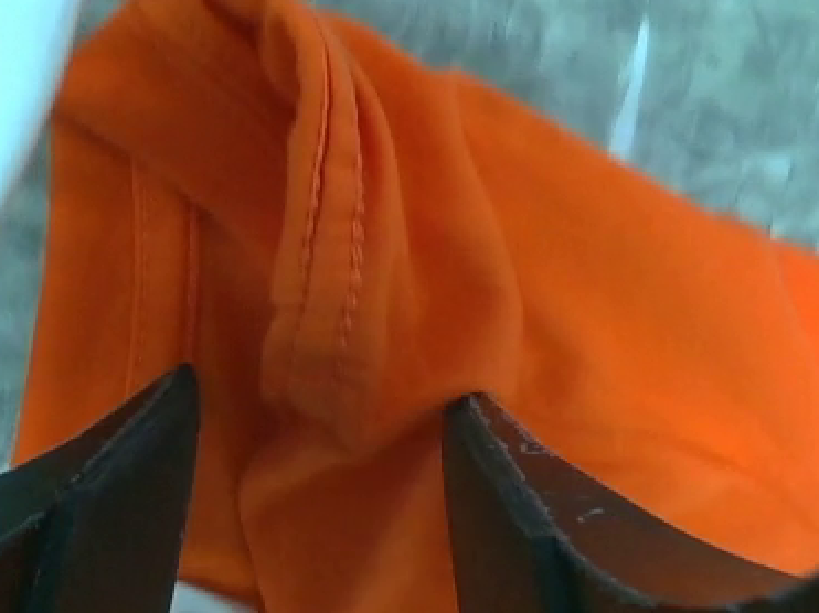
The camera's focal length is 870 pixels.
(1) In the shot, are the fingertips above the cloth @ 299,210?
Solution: No.
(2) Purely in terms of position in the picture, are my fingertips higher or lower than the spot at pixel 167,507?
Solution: Higher.
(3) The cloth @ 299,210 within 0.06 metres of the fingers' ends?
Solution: Yes.
